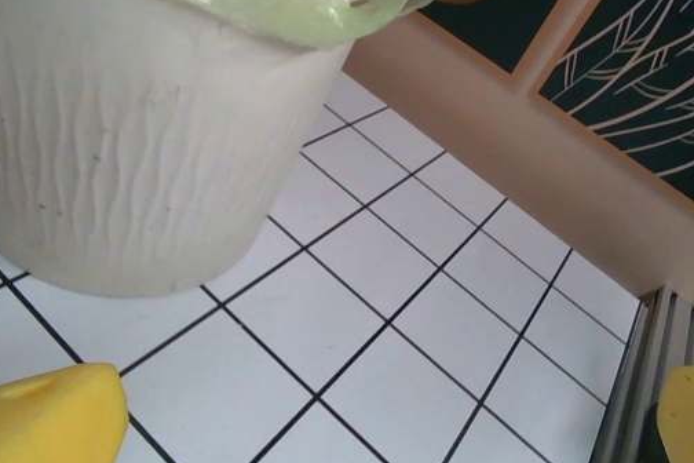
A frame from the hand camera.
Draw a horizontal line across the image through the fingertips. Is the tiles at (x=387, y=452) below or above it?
below
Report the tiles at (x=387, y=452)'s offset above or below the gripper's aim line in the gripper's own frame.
down 26.2 cm
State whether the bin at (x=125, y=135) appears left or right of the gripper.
left
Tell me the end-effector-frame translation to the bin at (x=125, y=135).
left 13.5 cm, down 2.5 cm, forward 19.3 cm
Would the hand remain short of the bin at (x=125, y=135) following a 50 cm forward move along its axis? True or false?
false
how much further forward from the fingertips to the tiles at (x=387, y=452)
roughly 19.3 cm
